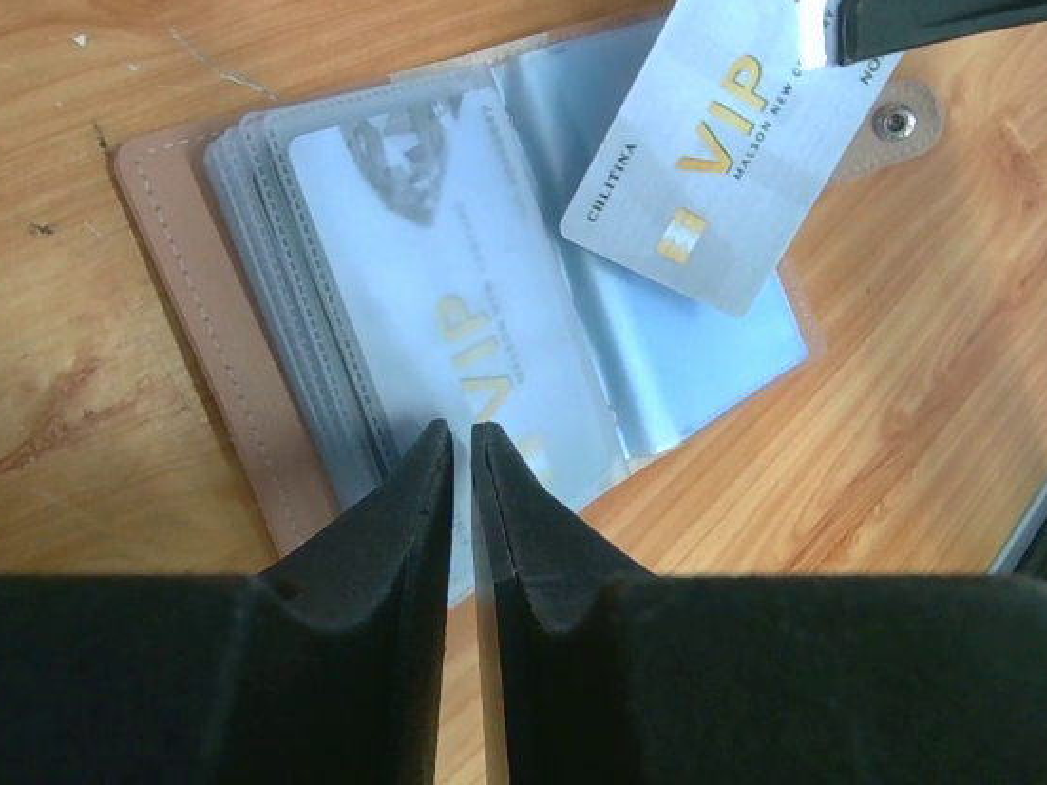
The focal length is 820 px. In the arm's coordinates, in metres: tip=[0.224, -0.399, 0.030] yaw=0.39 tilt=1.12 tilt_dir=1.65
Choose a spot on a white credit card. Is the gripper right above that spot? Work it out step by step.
White credit card: at (734, 128)
Where the gripper would land: (400, 440)
Gap right in the image ≈ 0.056 m
Gap up in the image ≈ 0.068 m
Image right, in the arm's axes = (cos(yaw), sin(yaw)) = (cos(0.39), sin(0.39)) = (0.925, 0.380)
Image up, in the arm's axes = (-sin(yaw), cos(yaw)) = (-0.380, 0.925)
Move = gap right * image right + gap up * image up = 0.056 * (0.925, 0.380) + 0.068 * (-0.380, 0.925) = (0.026, 0.084) m
Target = tip + move = (0.224, -0.399) + (0.026, 0.084) = (0.250, -0.315) m
Length of the move = sqrt(0.026^2 + 0.084^2) = 0.088 m
Lined up (within 0.02 m)? 0.088 >= 0.02, so no
